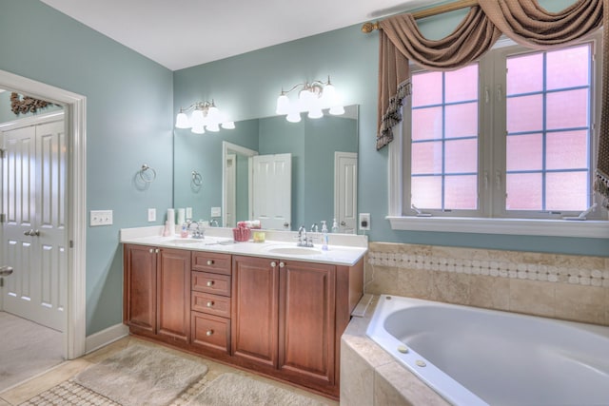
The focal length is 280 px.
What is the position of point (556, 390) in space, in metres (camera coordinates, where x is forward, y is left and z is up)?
(1.45, -1.33, -0.99)

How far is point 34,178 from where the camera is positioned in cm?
266

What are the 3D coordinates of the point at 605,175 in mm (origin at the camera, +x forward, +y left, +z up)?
(1445, -1582, 145)

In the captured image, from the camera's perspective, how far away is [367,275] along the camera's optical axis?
2.10 m

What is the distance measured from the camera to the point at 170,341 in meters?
2.25

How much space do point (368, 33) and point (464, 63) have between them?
29.1 inches

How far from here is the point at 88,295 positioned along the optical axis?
222 cm

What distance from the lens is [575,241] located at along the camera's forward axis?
1.67 meters

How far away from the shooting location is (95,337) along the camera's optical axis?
2252mm

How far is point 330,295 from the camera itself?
1.68m

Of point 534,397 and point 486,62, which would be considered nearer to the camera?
point 534,397

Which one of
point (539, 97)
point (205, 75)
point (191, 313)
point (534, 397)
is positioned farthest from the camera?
point (205, 75)

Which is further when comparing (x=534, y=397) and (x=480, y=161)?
(x=480, y=161)

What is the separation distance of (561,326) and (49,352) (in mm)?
3596

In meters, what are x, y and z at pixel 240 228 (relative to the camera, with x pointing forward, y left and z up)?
(2.48, 0.58, -0.23)

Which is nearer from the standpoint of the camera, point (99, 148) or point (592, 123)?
point (592, 123)

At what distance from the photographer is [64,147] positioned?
2.26 m

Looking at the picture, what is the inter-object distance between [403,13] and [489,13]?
1.82 ft

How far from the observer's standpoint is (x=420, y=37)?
192cm

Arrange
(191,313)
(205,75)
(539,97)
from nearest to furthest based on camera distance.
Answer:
(539,97), (191,313), (205,75)

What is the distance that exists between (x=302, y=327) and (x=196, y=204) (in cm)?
175

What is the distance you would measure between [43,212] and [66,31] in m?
1.63

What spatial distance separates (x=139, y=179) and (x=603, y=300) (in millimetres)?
3557
